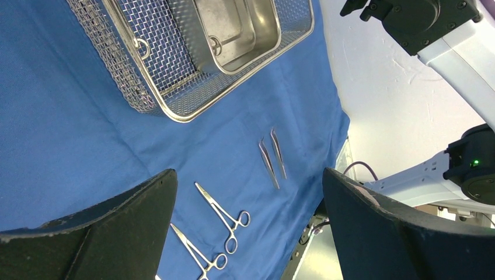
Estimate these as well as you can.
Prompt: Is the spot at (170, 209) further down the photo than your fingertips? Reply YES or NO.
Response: YES

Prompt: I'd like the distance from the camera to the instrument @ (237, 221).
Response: approx. 39.9 cm

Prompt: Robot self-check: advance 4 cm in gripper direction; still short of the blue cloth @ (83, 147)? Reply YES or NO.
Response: YES

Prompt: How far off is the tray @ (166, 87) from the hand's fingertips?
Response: approx. 18.8 cm

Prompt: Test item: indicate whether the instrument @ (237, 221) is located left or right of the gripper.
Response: left

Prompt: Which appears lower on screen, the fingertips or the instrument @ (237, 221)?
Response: the instrument @ (237, 221)

